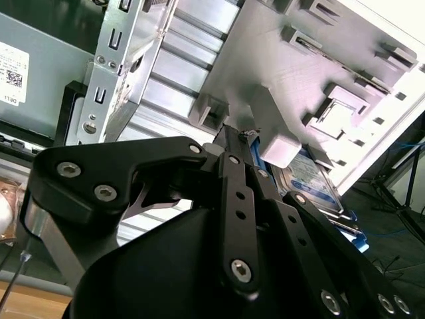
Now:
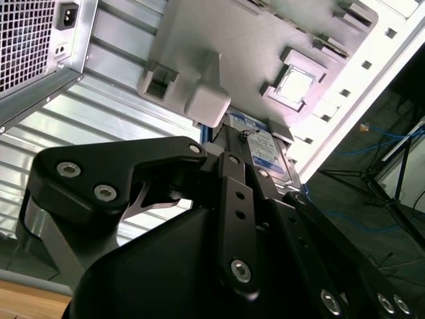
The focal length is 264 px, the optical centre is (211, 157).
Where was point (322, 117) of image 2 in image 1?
[356, 142]
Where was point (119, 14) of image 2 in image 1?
[178, 53]
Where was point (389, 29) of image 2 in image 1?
[423, 65]
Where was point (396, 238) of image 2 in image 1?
[403, 242]
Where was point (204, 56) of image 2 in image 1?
[254, 89]
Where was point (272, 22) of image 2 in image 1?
[319, 61]
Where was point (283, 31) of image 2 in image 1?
[329, 69]
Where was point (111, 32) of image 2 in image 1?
[168, 68]
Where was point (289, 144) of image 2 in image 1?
[329, 170]
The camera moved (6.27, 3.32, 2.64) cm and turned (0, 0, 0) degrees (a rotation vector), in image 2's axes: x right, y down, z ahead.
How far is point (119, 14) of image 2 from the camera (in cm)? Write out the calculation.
Same point in image 1: (178, 53)
Lens distortion: small
Without the rotation = (178, 53) rotated by (0, 0, 0) degrees = (178, 53)
Disparity in x = 178 - 119 = 59 px
Pixels from centre = 178 - 211 = -33 px
Depth = (focal length * move right - pixels from centre * move ahead) / disparity = (264 * 6.27 - (-33) * 2.64) / 59 = (1655.28 - (-87.12)) / 59 = 1742.4 / 59 = 29.5 cm
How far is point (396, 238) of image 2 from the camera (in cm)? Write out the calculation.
Same point in image 1: (403, 242)
Lens distortion: small
Without the rotation = (403, 242) rotated by (0, 0, 0) degrees = (403, 242)
Disparity in x = 403 - 396 = 7 px, too small to triangulate
Depth ≈ 164.3 cm
